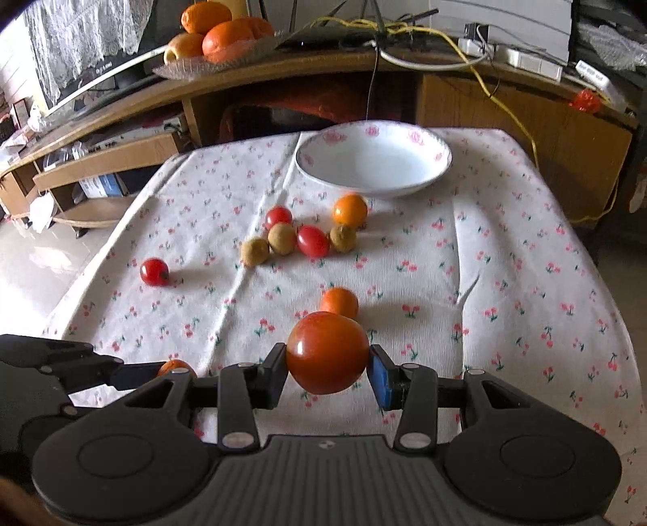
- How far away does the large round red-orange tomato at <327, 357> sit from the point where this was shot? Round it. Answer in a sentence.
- Along the camera's viewing axis, the large round red-orange tomato at <327, 357> is 0.12 m out.
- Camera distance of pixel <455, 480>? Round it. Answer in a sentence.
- The camera's distance to pixel <455, 480> comes out to 0.04 m.
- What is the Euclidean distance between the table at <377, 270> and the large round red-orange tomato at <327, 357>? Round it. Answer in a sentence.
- Going straight from the table at <377, 270> to the large round red-orange tomato at <327, 357> covers 0.15 m.
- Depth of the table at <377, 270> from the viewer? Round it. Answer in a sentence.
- The table at <377, 270> lies at roughly 0.26 m from the camera.
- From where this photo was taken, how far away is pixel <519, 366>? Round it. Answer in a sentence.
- By my estimate, pixel <519, 366> is 0.18 m from the camera.
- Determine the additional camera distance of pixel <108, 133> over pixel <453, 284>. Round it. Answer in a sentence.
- Depth-wise, pixel <108, 133> exceeds pixel <453, 284> by 0.28 m.
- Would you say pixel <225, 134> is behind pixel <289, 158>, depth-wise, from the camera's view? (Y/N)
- Y
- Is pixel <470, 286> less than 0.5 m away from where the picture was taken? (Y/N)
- Y
